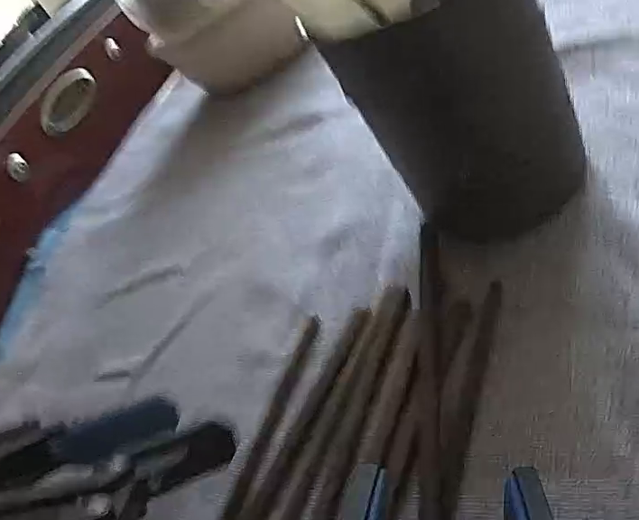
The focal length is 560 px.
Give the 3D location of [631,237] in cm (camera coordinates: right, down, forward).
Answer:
(10.8, -1.0, 17.2)

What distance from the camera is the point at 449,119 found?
6.68 inches

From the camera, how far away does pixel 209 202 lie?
374mm

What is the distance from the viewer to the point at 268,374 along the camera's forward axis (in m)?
0.235

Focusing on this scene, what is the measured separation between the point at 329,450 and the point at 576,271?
0.109 m

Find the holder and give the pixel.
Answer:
(467,104)

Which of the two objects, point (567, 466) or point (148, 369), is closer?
point (567, 466)

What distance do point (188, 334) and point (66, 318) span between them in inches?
7.20

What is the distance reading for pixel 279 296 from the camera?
0.863ft

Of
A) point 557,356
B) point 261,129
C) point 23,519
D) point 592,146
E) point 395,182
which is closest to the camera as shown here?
point 23,519

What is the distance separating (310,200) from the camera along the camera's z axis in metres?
0.301

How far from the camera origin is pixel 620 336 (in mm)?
153

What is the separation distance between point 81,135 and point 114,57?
0.476 ft

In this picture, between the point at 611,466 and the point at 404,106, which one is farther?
the point at 404,106

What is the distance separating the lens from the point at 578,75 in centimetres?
24.6

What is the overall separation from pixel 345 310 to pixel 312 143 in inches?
5.78

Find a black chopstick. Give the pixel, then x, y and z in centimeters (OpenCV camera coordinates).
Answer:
(431, 422), at (3.6, 5.3, 17.4)

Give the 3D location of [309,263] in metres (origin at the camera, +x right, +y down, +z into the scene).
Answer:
(-0.005, 0.001, 0.266)

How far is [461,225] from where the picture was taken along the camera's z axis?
0.206m
